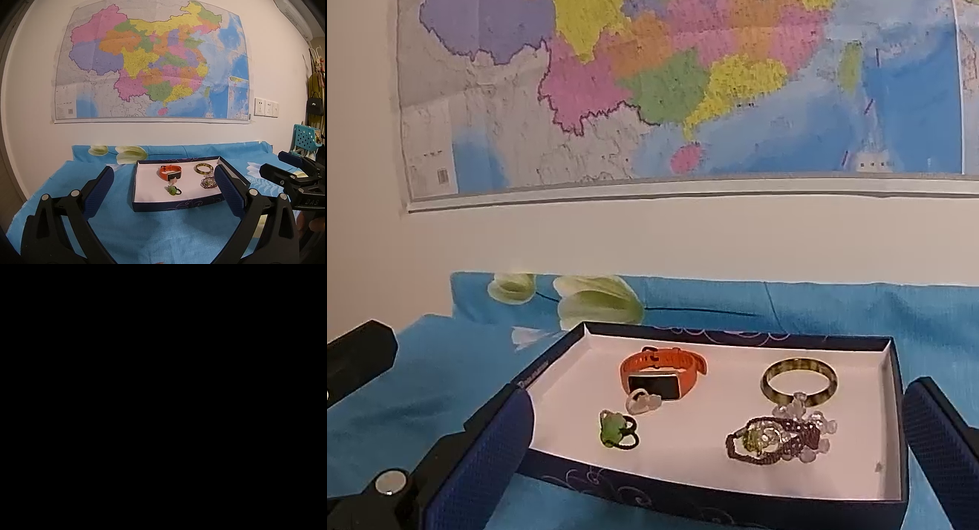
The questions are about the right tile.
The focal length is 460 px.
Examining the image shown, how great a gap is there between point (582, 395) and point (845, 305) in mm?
259

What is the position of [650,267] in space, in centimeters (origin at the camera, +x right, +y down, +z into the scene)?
(-0.2, 0.3, 51.6)

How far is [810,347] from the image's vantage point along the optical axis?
36.7cm

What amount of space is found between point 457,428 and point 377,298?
628mm

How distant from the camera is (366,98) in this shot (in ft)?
2.19

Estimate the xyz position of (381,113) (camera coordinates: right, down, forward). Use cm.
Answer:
(-47.7, -25.4, 65.6)

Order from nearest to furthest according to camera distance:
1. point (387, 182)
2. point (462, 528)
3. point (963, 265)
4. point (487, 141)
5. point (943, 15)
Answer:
point (462, 528) → point (943, 15) → point (963, 265) → point (487, 141) → point (387, 182)

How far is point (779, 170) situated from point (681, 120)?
0.370ft

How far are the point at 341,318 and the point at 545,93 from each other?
2.820ft

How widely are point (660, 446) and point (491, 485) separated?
0.793ft

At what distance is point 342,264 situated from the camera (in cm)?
86.0

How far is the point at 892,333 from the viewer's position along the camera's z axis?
391 millimetres

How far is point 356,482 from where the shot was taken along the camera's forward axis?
0.28m

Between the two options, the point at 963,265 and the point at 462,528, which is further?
the point at 963,265

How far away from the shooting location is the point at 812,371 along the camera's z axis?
1.188ft

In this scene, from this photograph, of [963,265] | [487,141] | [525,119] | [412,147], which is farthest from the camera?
[412,147]

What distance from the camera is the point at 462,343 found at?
19.76 inches

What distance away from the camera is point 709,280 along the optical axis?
48.6 cm

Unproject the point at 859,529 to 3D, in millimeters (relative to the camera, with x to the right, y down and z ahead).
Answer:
(105, 143, 195)

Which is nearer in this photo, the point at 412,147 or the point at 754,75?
the point at 754,75

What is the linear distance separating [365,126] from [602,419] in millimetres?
715

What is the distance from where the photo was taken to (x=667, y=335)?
0.42 m

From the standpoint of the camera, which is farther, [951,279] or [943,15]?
[951,279]
